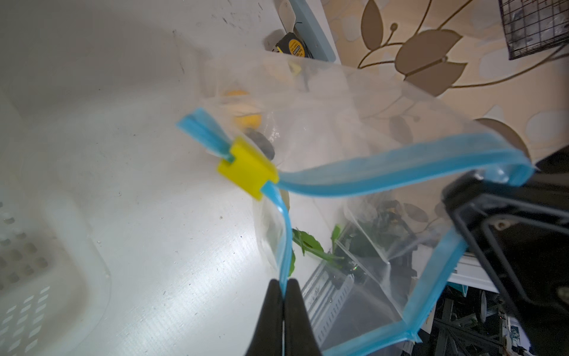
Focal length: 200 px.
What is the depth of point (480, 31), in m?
0.414
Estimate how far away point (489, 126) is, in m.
0.471
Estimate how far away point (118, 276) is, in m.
0.232
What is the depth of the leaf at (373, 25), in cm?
50.0
